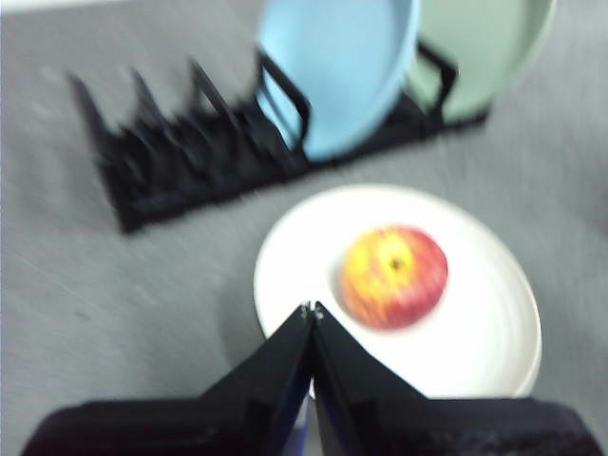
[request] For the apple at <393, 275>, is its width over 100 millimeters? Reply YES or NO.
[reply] NO.
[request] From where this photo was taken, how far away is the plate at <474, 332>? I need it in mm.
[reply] 312 millimeters.
